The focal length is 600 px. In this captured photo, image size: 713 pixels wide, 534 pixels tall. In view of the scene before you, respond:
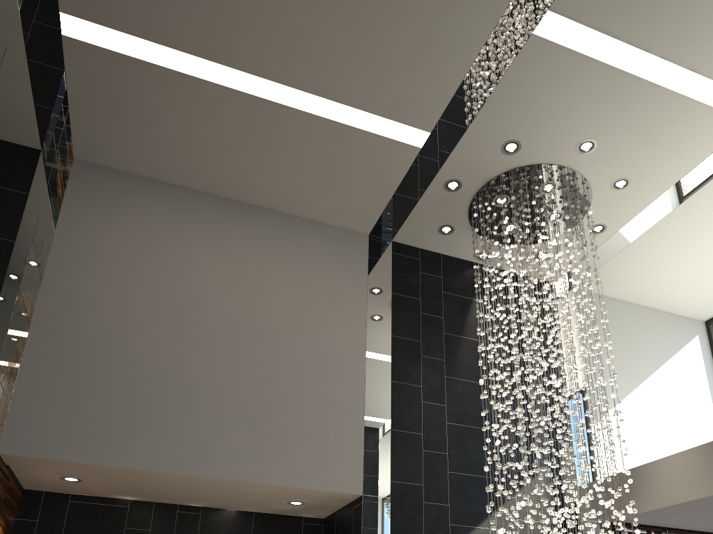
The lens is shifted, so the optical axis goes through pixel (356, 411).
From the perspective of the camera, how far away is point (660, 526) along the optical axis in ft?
22.9

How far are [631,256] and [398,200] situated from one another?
3040 millimetres

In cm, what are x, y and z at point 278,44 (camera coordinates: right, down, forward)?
(-64, -298, 488)

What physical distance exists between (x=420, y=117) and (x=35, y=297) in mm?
3896

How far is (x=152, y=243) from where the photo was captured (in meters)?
6.07

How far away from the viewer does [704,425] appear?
797 cm

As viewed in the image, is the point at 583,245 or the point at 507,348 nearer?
the point at 583,245

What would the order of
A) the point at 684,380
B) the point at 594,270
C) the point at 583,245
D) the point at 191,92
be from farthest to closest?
the point at 684,380 > the point at 594,270 > the point at 583,245 > the point at 191,92

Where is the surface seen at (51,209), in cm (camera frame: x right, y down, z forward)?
(-296, -196, 582)

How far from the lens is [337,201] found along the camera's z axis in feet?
21.6

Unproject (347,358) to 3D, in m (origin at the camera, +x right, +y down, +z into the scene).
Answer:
(-0.10, -0.56, 6.40)

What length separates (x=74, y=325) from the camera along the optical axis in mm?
5512

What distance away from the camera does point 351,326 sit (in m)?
6.56

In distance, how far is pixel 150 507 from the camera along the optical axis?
644 cm

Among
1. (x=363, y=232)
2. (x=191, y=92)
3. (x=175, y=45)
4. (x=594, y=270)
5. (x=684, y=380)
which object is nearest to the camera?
(x=175, y=45)

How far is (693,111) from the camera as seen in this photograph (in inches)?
212

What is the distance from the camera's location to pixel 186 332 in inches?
231

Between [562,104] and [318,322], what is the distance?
3.07 meters

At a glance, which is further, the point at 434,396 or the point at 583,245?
the point at 434,396

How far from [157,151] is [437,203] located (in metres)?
2.95

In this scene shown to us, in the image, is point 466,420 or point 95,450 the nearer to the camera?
point 95,450

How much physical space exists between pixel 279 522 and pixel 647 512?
156 inches

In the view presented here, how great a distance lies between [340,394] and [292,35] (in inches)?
126
